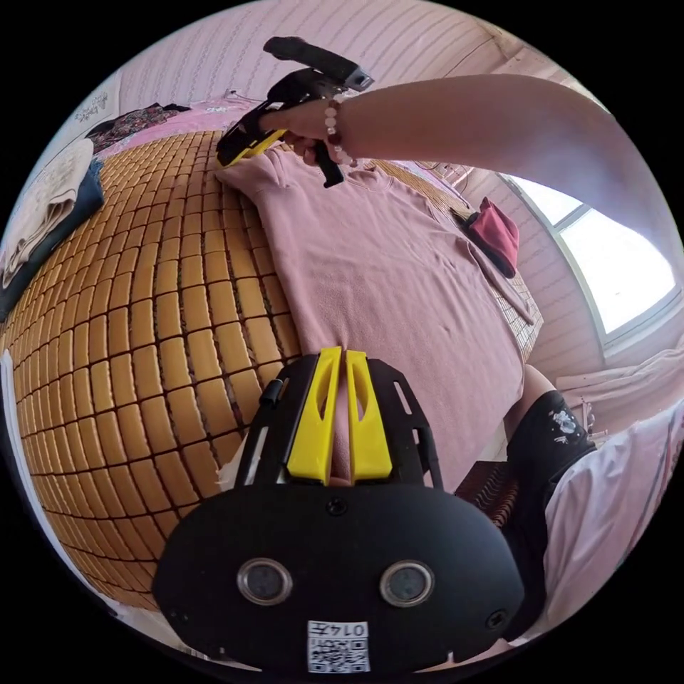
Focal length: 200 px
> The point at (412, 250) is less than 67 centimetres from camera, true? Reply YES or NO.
YES
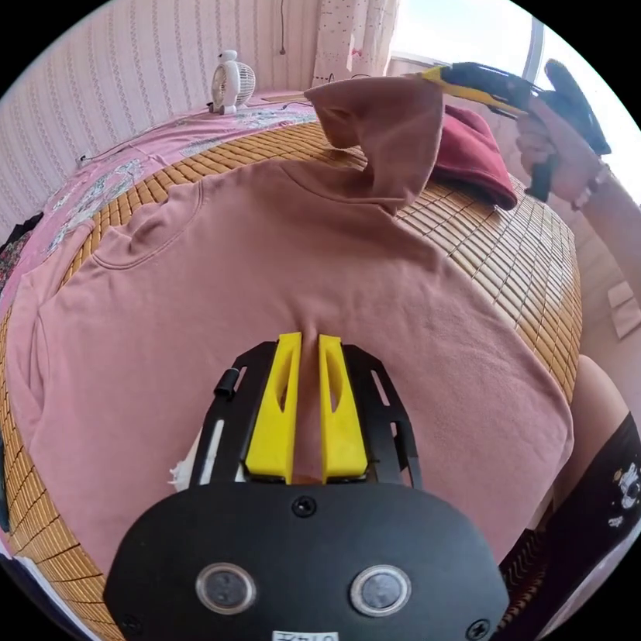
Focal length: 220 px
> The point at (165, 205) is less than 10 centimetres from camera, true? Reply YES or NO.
NO
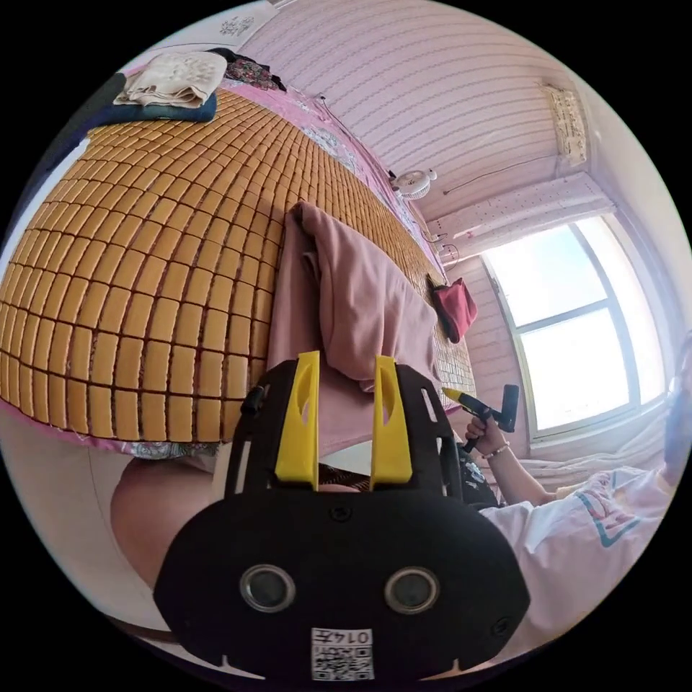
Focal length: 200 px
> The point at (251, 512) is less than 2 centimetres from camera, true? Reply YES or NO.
NO
